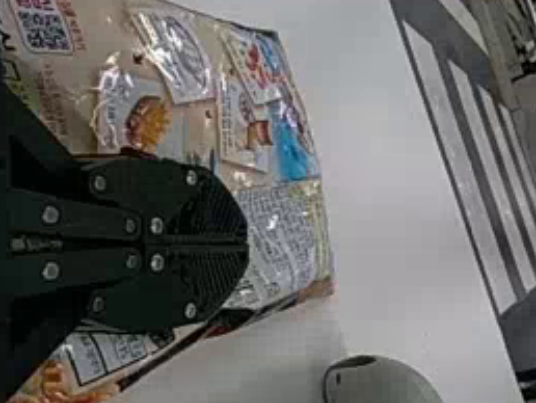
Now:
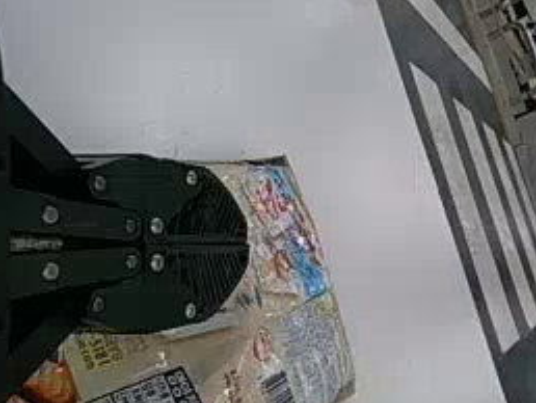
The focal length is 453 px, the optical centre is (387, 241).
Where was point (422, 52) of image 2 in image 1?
[419, 17]
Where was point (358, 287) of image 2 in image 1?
[344, 197]
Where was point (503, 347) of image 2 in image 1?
[500, 310]
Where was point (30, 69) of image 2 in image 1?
out of view
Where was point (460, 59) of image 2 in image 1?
[456, 22]
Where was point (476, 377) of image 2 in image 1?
[470, 304]
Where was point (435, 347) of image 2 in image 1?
[427, 269]
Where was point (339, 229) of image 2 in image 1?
[323, 137]
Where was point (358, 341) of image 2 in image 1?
[344, 249]
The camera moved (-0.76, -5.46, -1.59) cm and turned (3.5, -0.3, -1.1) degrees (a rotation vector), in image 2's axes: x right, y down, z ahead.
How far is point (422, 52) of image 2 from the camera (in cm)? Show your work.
Match in image 1: (419, 17)
Lens distortion: small
With the camera's turn undone = (419, 17) rotated by (-3.5, 0.3, 1.1) degrees = (424, 51)
Parallax in x = 424 - 422 = 2 px, too small to triangulate
Depth by eye ≈ 385.4 cm
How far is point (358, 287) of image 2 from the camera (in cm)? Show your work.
Match in image 1: (344, 197)
Lens distortion: small
With the camera's turn undone = (344, 197) rotated by (-3.5, 0.3, 1.1) degrees = (347, 224)
Parallax in y = 224 - 287 = -63 px
Pixels from centre = 224 - 241 = -17 px
Depth = (focal length * move down - pixels from centre * move ahead) / parallax = (453 * (-5.46) - (-17) * (-1.59)) / (-63) = (-2473.38 - 27.03) / (-63) = -2500.41 / (-63) = 39.7 cm
